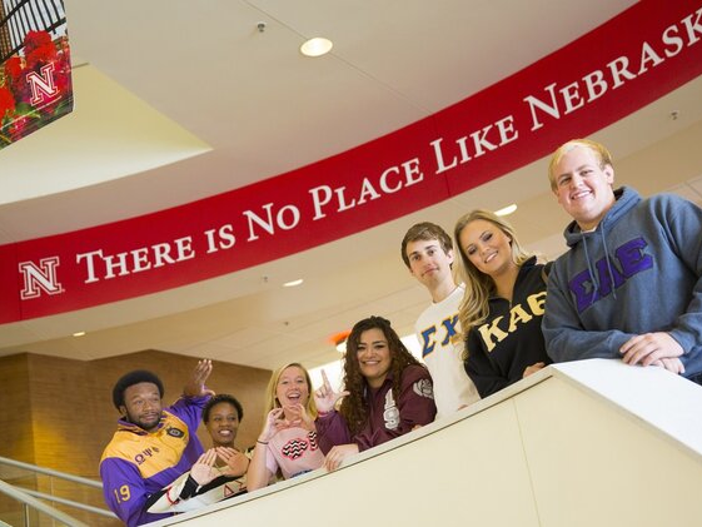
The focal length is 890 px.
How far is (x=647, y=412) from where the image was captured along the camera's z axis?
1.70m

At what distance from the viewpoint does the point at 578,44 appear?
5082 mm

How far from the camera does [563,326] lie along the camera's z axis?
8.14ft

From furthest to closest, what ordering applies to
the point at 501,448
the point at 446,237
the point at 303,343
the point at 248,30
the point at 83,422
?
the point at 303,343 → the point at 83,422 → the point at 248,30 → the point at 446,237 → the point at 501,448

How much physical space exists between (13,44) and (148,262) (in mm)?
2946

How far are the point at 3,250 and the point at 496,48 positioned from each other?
392 centimetres

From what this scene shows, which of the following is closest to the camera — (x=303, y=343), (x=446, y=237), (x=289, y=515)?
(x=289, y=515)

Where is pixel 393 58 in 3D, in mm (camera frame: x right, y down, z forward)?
(250, -1206, 5205)

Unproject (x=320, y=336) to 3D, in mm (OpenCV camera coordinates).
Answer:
(-331, 804, 9851)

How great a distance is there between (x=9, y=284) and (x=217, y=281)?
162cm

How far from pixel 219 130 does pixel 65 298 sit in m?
1.72

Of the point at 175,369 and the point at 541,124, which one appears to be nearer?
the point at 541,124

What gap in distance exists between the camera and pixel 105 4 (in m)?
4.35

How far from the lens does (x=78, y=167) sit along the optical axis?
628 cm

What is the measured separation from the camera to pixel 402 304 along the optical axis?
9204 mm

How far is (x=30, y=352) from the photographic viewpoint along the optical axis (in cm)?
820

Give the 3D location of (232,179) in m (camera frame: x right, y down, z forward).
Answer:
(-0.83, -0.59, 6.25)

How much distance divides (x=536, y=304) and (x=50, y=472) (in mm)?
4045

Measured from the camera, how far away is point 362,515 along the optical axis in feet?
8.25

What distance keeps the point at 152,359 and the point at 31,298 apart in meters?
3.11

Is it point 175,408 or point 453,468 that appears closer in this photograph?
point 453,468

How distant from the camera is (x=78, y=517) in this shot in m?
6.92

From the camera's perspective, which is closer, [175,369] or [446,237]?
[446,237]
